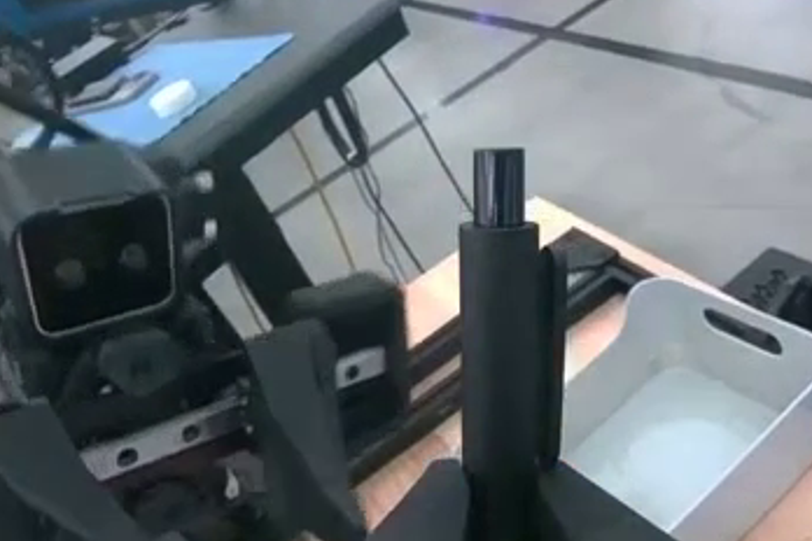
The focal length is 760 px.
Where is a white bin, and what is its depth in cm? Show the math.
Position in the image: (694, 402)
Endpoints: (611, 346), (800, 475)
Size in pixels = √((800 − 611)² + (475 − 346)²) = 229 px
Actual size ≈ 14.3 cm
Depth = focal length × actual size / size in pixels = 760 × 14.3 / 229 = 47.5 cm
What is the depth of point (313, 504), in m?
0.202
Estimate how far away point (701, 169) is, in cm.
219.8
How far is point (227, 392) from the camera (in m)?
0.240
